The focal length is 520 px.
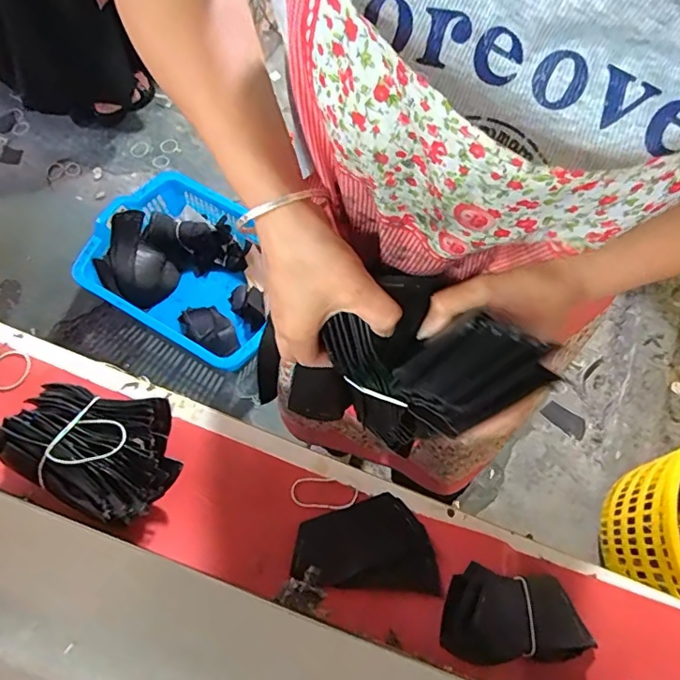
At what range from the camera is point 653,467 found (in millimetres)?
1097

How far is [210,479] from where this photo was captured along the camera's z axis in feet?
1.719

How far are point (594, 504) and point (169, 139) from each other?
1591 millimetres

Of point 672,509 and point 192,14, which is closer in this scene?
point 192,14

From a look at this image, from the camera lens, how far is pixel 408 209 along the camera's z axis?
26.7 cm

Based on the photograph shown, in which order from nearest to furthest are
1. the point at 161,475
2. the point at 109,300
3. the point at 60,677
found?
the point at 60,677
the point at 161,475
the point at 109,300

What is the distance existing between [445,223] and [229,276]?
1.283 m

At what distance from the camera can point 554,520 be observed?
1.226 metres

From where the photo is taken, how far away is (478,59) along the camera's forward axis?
205mm

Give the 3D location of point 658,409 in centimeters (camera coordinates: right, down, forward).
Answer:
(82.2, 18.0, 134.3)

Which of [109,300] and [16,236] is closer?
[109,300]

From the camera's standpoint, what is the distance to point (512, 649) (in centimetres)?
44.2

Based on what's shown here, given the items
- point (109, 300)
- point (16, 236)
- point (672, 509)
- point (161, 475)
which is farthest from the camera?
point (16, 236)

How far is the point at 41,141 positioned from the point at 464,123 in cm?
186.9

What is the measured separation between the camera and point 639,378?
1.356 meters

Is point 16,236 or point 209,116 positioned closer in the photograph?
point 209,116

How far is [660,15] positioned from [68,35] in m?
1.701

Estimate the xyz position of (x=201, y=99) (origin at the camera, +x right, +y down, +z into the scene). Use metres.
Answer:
(-0.081, -0.141, 0.306)

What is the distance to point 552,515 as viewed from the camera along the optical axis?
123.3 centimetres

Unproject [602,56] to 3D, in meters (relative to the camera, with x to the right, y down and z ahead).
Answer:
(0.098, -0.106, 0.195)

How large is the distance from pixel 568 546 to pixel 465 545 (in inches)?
33.27

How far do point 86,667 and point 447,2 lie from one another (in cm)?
38.1

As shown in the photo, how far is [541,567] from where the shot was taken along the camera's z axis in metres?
0.496
